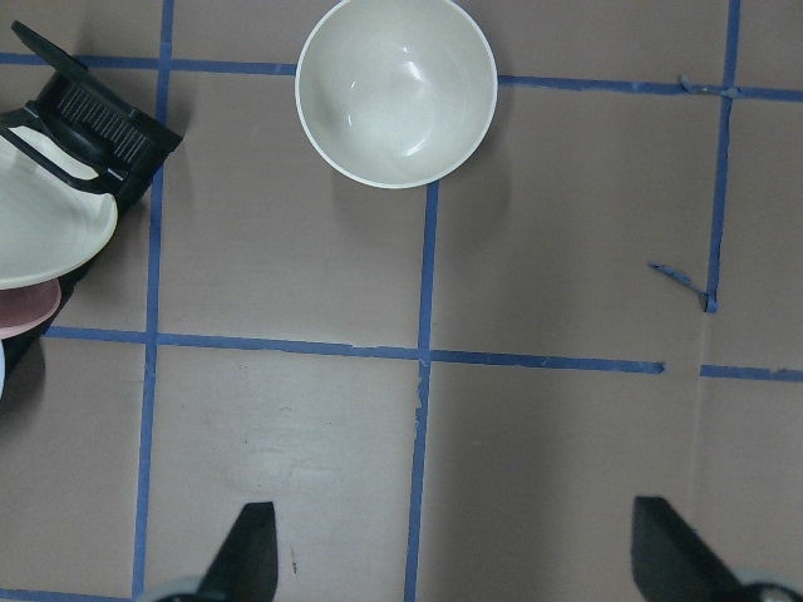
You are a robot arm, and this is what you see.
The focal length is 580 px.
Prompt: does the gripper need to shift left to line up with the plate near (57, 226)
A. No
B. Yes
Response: B.

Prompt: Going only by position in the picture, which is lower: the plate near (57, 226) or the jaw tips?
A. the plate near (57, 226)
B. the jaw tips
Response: B.

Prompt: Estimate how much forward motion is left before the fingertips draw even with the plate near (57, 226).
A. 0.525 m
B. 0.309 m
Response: B.

